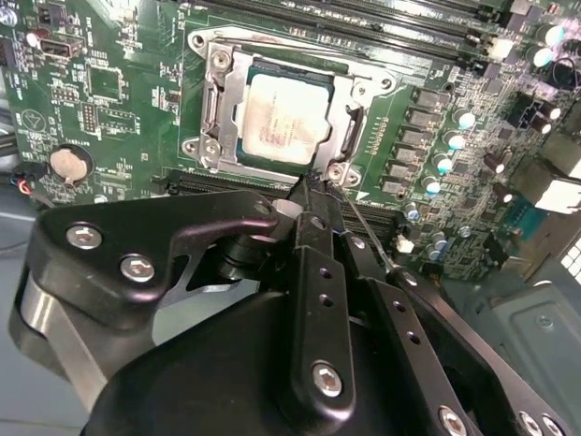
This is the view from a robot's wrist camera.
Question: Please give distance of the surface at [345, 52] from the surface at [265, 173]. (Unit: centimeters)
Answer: 7.6 centimeters.

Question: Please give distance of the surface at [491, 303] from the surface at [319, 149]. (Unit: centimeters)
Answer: 13.4 centimeters.

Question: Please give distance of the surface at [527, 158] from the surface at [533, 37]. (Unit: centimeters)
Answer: 6.4 centimeters.

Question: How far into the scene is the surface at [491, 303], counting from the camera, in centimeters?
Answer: 21.5 centimeters.

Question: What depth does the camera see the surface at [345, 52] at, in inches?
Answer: 7.0 inches.

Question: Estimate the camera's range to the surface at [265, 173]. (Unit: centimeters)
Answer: 21.2 centimeters.

